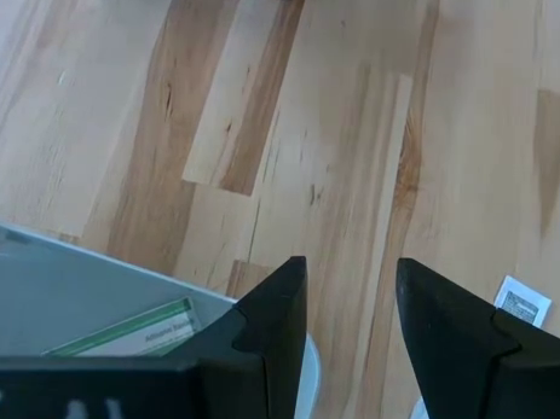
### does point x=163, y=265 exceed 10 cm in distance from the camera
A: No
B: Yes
B: Yes

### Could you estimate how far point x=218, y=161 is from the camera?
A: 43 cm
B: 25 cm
B: 25 cm

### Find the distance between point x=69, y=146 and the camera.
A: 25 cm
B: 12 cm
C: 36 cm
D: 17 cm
A: 25 cm

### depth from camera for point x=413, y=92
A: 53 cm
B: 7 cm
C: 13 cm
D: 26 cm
D: 26 cm

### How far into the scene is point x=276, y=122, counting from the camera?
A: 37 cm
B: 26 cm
B: 26 cm

